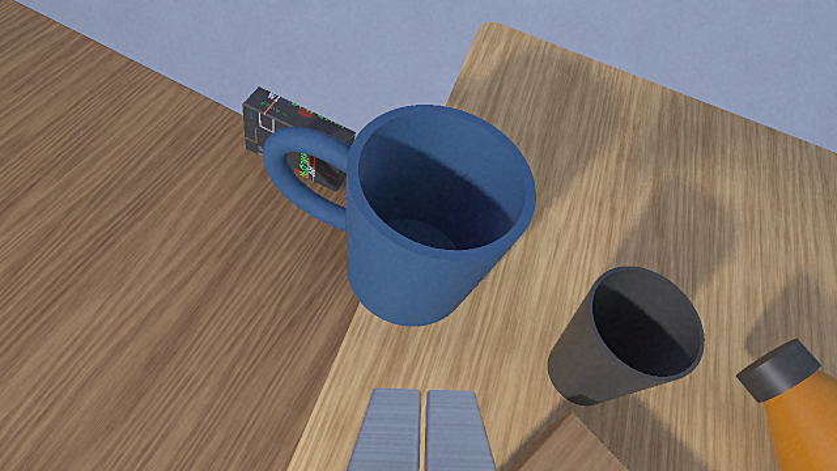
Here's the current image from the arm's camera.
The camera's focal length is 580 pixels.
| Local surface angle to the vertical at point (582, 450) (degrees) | 90° |
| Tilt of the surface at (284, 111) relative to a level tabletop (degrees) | 0° |
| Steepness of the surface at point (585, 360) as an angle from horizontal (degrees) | 83° |
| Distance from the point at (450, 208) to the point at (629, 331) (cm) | 9.5 centimetres |
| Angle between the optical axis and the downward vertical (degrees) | 34° |
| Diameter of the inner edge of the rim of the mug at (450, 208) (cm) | 6.3 centimetres |
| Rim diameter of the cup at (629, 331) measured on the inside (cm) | 4.3 centimetres |
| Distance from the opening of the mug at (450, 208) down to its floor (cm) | 6.8 centimetres |
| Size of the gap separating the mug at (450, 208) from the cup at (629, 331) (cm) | 3.3 centimetres |
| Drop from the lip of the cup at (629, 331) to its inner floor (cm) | 5.3 centimetres |
